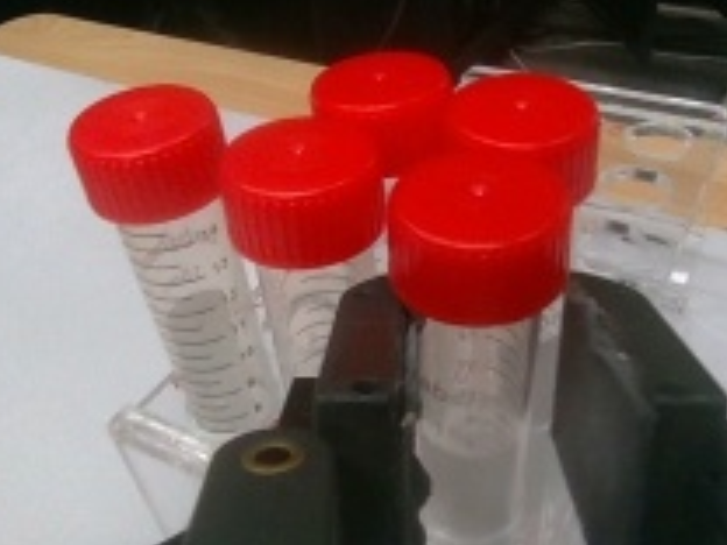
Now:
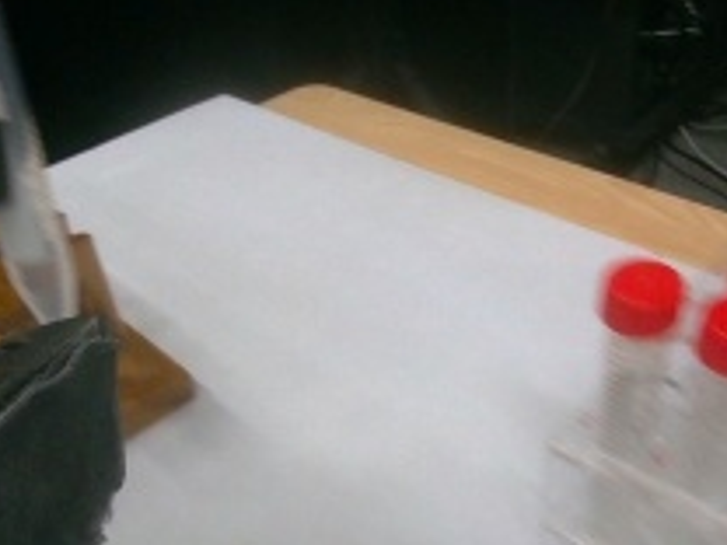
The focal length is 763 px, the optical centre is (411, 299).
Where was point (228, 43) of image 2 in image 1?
out of view
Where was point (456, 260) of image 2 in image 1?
hidden
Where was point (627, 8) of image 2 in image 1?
out of view
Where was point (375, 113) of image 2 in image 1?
[102, 37]
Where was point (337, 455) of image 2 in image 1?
out of view
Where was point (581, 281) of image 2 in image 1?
hidden
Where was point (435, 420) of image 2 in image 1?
[98, 403]
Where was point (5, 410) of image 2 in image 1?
on the gripper
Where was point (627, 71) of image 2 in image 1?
out of view
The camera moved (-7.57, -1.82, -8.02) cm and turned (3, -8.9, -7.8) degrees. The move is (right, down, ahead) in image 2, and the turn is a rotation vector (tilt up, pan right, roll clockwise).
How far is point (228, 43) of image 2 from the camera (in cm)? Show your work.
In image 1: out of view, so can't triangulate
Depth ~ 139.4 cm
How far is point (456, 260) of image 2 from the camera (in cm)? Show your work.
In image 1: hidden, so can't triangulate
Depth ~ 42.6 cm
